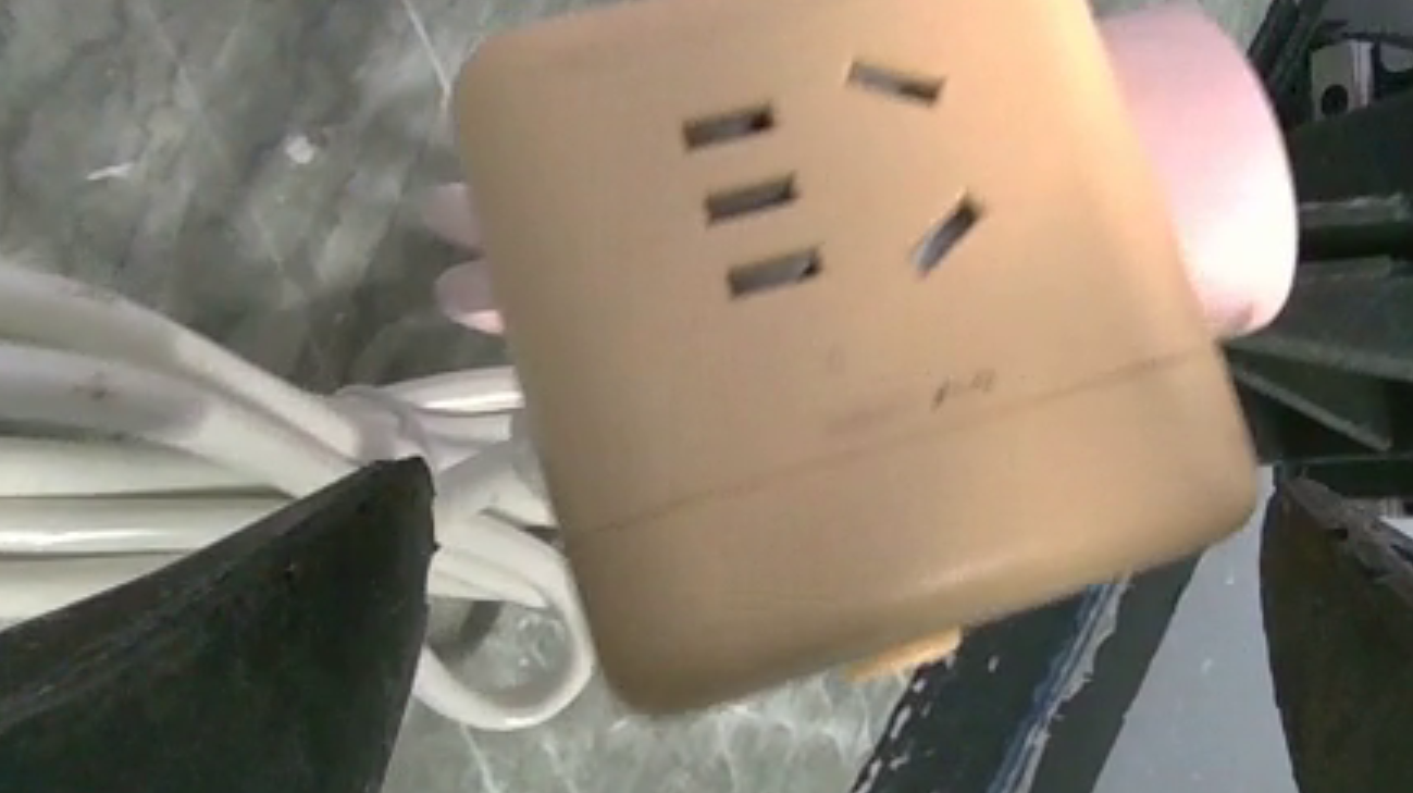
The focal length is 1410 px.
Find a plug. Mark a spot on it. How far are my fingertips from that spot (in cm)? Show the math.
Where the fingertips would meet: pixel (842, 497), depth ≈ 14.9 cm
Plug: pixel (869, 363), depth ≈ 11.3 cm
Ahead = object depth − fingertip depth = 11.3 − 14.9 = -3.6 cm
Right of the fingertips ≈ 0.4 cm
Down from the fingertips ≈ -1.5 cm
Straight-line distance = √(ahead² + right² + down²) = √((-3.6)² + 0.4² + (-1.5)²) = 3.9 cm
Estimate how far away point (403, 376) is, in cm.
24.7
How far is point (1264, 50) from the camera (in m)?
0.47
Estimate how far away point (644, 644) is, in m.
0.11
